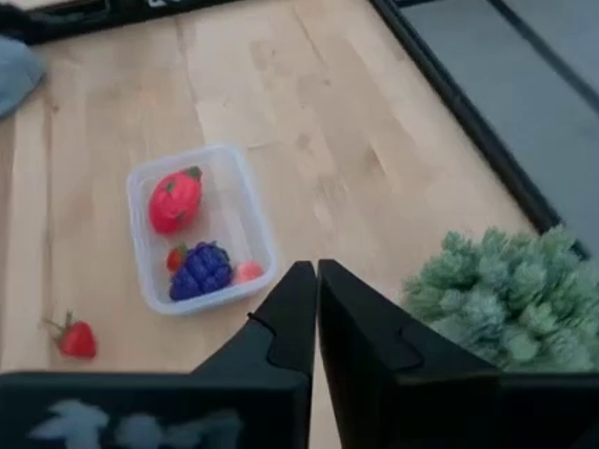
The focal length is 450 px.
Q1. Before the grasp: does the red fruit fit within a 10 centimetres grip aperture?
A1. Yes.

Q2. Give me the depth of the red fruit. In centimetres, please. No need to be exact.
A2. 45 centimetres.

